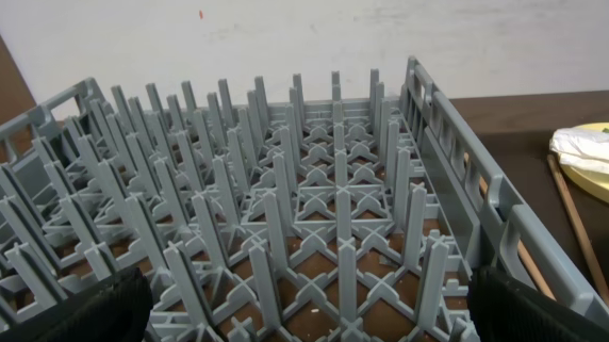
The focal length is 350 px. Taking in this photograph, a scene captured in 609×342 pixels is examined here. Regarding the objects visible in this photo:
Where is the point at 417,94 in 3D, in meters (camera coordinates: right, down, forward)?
(0.142, -0.096, 0.430)

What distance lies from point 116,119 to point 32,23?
0.265 meters

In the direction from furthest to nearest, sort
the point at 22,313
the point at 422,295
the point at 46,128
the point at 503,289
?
1. the point at 46,128
2. the point at 22,313
3. the point at 422,295
4. the point at 503,289

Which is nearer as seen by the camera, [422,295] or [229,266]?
[422,295]

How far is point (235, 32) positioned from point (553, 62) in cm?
51.6

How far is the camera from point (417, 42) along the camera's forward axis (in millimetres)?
545

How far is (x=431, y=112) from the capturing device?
37.3 centimetres

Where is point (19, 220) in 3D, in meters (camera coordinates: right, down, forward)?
(-0.232, 0.040, 0.280)

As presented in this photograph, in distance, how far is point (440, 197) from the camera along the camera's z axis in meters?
0.342

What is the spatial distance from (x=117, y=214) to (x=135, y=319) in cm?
31.7

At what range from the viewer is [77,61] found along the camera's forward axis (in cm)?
58.2

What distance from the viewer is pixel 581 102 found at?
53.8 centimetres

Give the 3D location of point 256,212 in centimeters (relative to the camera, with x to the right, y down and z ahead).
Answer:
(-4.9, 4.2, 35.3)

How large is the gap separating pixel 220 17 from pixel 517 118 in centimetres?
47.9

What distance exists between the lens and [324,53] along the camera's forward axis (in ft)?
1.838

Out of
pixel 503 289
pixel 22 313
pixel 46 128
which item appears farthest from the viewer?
pixel 46 128

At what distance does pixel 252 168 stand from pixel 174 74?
0.284 meters

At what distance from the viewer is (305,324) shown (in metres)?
0.256

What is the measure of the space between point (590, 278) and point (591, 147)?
0.159 metres

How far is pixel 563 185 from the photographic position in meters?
0.364

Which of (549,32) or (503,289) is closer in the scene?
(503,289)

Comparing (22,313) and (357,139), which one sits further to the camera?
(357,139)

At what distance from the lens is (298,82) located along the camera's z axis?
18.60 inches
